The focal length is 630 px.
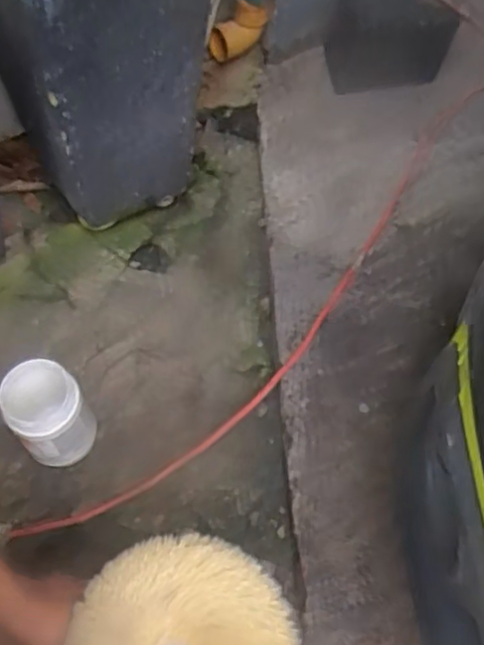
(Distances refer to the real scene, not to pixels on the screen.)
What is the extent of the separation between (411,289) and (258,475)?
1.241 ft

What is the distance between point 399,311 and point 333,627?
1.508 ft

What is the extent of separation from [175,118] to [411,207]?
423 millimetres

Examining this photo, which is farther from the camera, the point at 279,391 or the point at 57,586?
the point at 279,391

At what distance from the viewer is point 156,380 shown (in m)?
0.929

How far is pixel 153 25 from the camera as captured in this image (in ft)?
2.630

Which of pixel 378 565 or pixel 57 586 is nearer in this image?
pixel 57 586

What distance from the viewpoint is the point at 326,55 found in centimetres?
132.5

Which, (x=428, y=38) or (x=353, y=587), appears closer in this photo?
(x=353, y=587)

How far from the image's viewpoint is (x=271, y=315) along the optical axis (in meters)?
0.959

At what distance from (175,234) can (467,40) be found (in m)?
0.710

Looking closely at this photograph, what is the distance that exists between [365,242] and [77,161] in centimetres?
45.7

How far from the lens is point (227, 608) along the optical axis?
1.839ft

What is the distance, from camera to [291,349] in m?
0.900

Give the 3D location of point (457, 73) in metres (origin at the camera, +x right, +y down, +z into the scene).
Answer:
(0.421, -0.488, 1.299)

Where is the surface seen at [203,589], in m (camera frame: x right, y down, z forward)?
(-0.036, 0.248, 0.574)

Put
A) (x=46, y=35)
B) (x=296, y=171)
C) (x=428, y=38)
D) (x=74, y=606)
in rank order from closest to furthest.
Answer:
(x=74, y=606), (x=46, y=35), (x=296, y=171), (x=428, y=38)

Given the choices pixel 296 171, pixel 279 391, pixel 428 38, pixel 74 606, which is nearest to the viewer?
pixel 74 606

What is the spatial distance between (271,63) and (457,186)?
43.1 cm

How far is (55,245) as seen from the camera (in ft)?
3.453

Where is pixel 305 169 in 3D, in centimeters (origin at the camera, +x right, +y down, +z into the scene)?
(10.7, -26.0, 110.3)

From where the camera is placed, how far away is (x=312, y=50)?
129.5cm

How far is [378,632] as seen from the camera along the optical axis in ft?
2.379
